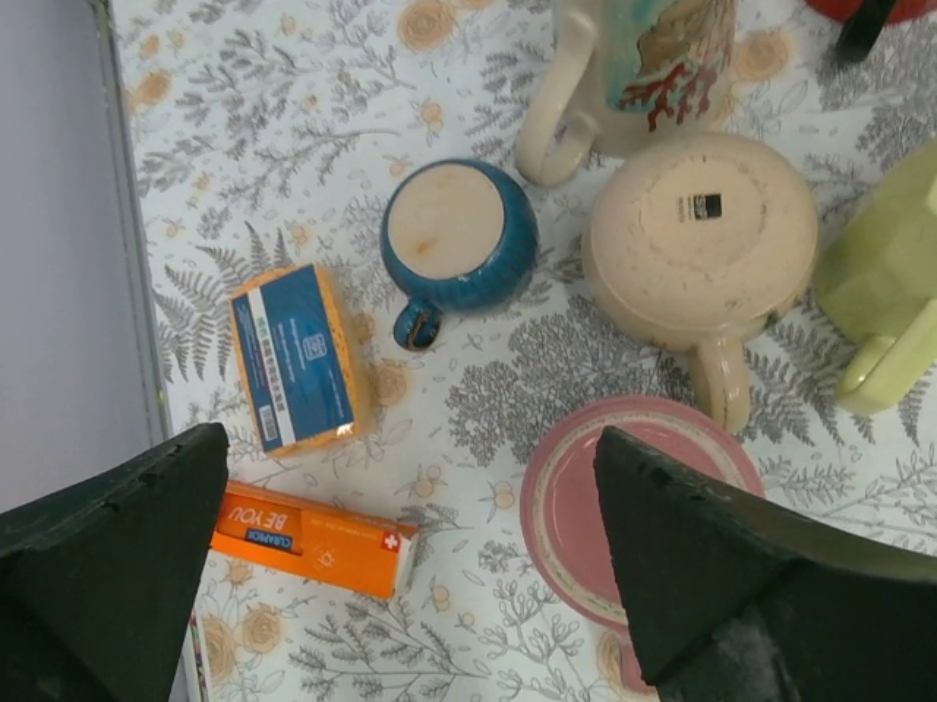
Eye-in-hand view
Suppose a caption reads 'the small blue mug at (458,234) appears on the right side of the beige mug at (700,220)'. Is the caption correct?
no
Suppose a laser rangefinder on the camera measures both. Which reflection returns later, the yellow sponge or the beige mug at (700,220)?
the yellow sponge
Trimming the picture from its left side, which would disappear sooner: the yellow sponge or the small blue mug at (458,234)?
the yellow sponge
For the yellow sponge to come early in a sideways sweep across the picture, which side should the sweep start on, left or right?
left
If an editor dragged the two together until they overlapped, respecting occlusion by depth, which of the yellow sponge or the pink mug at (568,505) would get covered?
the yellow sponge
Suppose the orange box at (312,538) gets nudged to the left in the picture; would it end up more centred?
no
